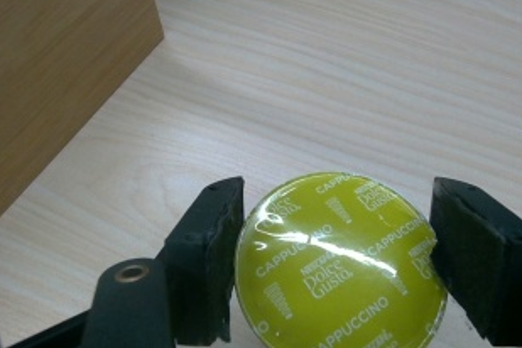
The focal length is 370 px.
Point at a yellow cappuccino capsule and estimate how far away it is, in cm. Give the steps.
Location: (342, 291)
Endpoints: (238, 296), (429, 259)
Size in the image = sqrt((429 - 238)^2 + (296 - 259)^2) = 195 px
Physical size: about 4.2 cm
Distance = focal length * physical size / size in the image = 370 * 4.2 / 195 = 8.0 cm
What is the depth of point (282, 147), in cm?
19.2
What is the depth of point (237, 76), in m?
0.22
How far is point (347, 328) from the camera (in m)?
0.07
